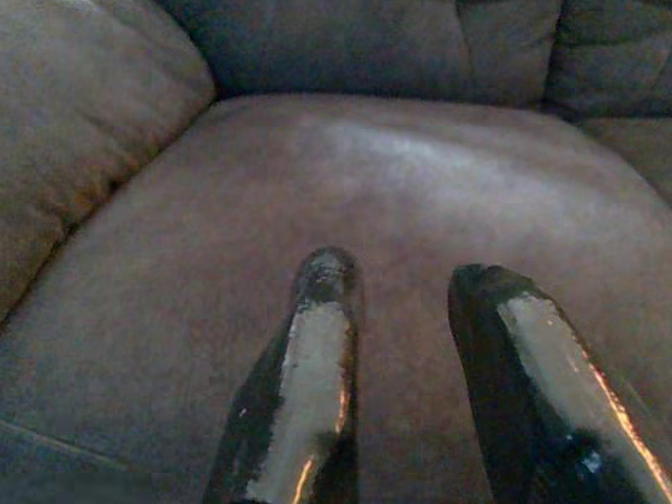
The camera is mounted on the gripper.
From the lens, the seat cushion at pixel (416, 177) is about 382 mm away.
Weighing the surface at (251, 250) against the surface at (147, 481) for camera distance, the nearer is the surface at (147, 481).
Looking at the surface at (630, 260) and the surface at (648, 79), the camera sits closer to the surface at (630, 260).
